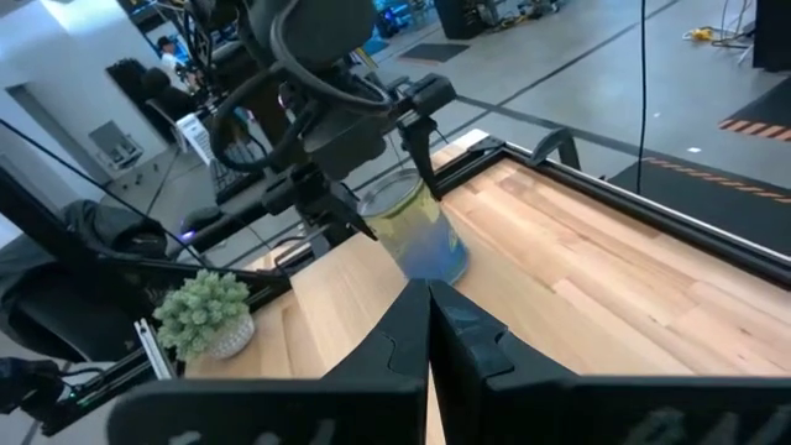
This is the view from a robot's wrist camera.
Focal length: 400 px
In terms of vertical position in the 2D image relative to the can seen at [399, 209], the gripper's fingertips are further down.
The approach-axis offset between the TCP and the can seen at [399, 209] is 0.228 meters.
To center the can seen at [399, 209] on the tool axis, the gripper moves 0.004 meters left and 0.051 meters down.
